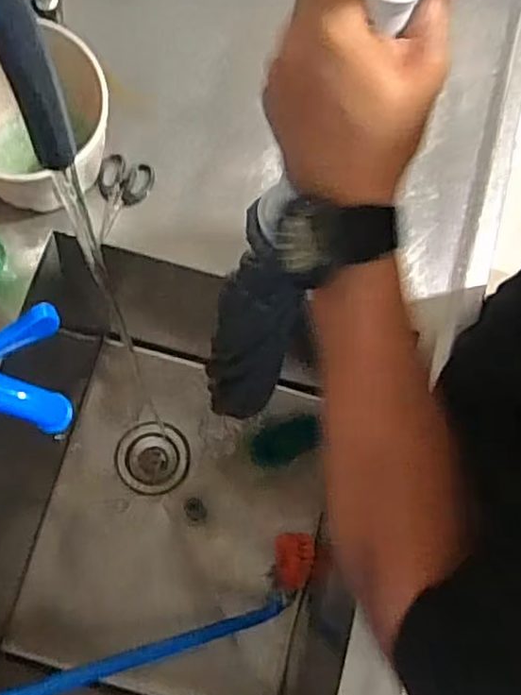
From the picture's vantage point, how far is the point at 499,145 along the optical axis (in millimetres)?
771

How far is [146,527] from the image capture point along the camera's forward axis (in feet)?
3.169

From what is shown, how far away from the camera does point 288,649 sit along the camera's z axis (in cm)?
87.6

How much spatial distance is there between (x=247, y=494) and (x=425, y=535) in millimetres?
672

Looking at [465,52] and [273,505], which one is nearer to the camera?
[465,52]

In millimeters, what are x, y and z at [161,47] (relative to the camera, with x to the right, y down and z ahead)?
(-120, -354, 794)

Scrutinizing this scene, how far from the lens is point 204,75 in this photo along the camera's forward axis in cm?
78.7

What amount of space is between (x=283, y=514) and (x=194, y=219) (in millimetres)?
495

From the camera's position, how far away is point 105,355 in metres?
1.027

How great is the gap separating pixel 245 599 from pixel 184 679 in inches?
5.77

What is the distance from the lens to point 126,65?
30.62 inches

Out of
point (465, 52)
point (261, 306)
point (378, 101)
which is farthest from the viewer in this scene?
point (465, 52)

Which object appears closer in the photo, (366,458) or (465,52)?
(366,458)

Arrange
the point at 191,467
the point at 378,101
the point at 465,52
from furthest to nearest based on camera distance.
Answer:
the point at 191,467 → the point at 465,52 → the point at 378,101

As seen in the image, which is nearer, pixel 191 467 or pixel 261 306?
pixel 261 306

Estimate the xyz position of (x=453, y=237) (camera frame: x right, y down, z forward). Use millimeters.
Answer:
(214, -119, 747)

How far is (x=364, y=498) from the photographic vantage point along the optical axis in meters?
0.336

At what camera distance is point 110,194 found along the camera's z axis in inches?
28.47

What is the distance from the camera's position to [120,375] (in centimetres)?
102.6

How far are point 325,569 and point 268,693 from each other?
7.79 inches

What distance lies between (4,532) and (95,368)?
0.292 meters

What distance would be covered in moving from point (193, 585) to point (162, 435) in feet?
0.819

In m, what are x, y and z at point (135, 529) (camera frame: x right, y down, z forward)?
(-0.198, 0.289, 0.962)
